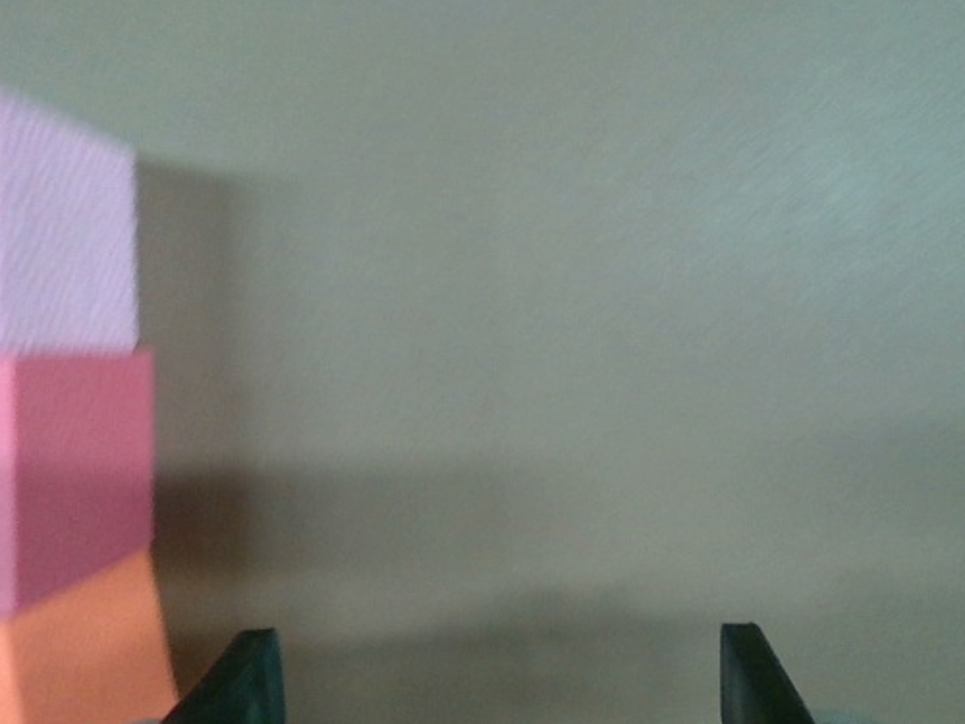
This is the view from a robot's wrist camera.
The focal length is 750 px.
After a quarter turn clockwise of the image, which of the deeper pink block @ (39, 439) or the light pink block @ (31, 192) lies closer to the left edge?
the deeper pink block
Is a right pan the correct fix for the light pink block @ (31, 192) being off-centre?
no
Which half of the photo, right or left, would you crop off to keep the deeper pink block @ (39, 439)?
right
